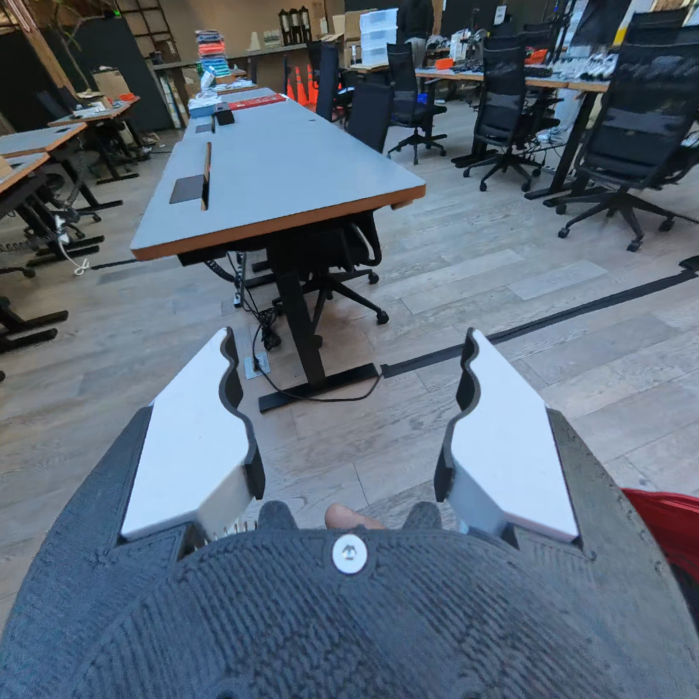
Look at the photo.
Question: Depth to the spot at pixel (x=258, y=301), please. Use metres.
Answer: 1.918 m from the camera.

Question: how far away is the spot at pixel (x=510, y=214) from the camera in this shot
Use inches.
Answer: Maybe 93.3 in.

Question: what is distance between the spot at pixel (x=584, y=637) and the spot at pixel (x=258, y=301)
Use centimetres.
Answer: Just about 201.1 cm.

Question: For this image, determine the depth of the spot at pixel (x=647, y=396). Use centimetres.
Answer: Maybe 119.2 cm.

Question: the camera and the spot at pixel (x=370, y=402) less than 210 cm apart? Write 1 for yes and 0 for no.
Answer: 1

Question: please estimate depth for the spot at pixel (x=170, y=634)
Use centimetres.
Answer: Around 4.1 cm.

